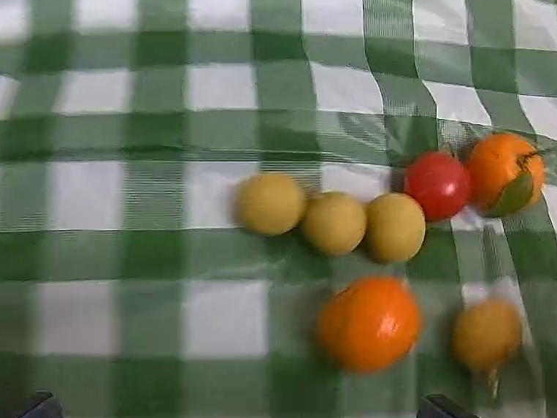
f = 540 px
Would you say the small fruit at pixel x=369, y=324 is narrower than 2 centimetres? Yes or no? -> no
How far should the small fruit at pixel x=369, y=324 move left/right, up/down and forward/back, in the camera's frame, to reach where the red tomato at pixel x=438, y=182 is? Measure in cm. -> 3.8 centimetres right, then 5.5 centimetres up, then 3.2 centimetres forward
